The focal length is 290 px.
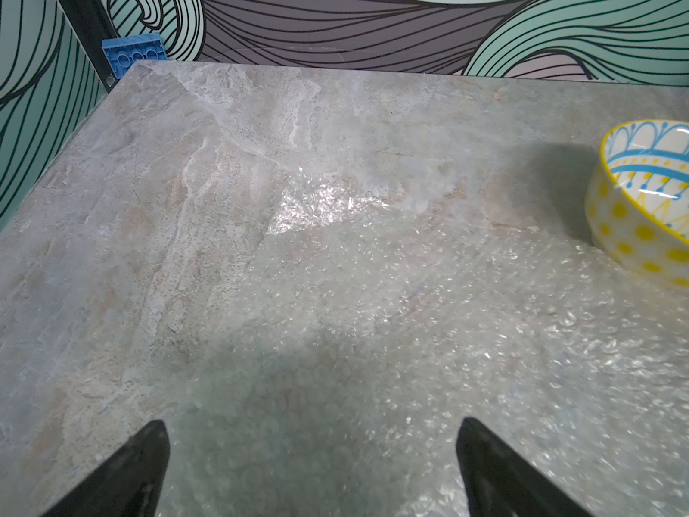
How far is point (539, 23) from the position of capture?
35.3 centimetres

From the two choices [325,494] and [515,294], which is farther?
[515,294]

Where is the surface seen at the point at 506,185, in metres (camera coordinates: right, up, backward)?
(0.130, 0.055, -0.253)

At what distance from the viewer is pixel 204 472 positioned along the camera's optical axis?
5.17 inches

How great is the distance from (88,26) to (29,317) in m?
0.334

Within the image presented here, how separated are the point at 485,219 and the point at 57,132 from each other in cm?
42.1

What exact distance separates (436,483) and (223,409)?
10.9 centimetres

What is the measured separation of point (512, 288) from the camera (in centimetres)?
19.7

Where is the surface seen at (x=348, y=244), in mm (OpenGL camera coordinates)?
(1, 9, -208)

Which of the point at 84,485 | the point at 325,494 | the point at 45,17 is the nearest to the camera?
the point at 84,485

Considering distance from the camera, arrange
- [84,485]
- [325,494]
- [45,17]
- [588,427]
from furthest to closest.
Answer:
[45,17] → [588,427] → [325,494] → [84,485]

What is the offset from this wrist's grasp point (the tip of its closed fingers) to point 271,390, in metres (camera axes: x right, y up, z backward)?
(-0.029, -0.016, -0.059)

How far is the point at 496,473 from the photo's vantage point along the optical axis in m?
0.079

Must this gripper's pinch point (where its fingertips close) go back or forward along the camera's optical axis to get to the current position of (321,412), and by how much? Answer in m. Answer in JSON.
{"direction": "forward", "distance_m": 0.055}

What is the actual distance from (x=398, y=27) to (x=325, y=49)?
3.36 inches

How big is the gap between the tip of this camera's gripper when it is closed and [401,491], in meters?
0.074

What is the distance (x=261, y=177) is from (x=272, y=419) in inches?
6.94

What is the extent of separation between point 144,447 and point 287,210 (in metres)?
0.171

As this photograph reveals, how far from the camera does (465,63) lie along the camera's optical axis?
0.375 metres

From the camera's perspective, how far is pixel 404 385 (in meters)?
0.160

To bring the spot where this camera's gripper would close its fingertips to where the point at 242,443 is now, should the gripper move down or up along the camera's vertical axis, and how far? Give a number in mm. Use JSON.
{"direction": "down", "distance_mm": 35}

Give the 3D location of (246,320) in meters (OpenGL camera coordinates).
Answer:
(-0.061, -0.036, -0.172)

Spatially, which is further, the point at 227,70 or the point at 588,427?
the point at 227,70

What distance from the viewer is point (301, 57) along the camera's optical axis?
357mm

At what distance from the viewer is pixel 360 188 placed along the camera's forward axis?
0.241 meters

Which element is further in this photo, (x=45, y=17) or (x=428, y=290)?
(x=45, y=17)

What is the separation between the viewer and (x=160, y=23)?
1.067 ft
